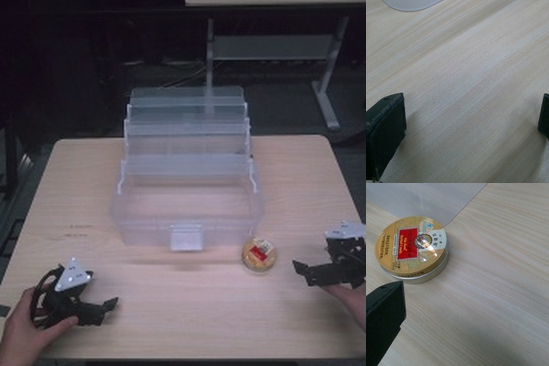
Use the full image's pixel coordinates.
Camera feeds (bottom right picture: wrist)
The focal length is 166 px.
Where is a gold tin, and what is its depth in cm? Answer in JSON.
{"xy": [412, 248], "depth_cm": 15.7}
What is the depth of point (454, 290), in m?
0.161
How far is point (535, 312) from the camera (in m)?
0.151
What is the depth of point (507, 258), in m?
0.178
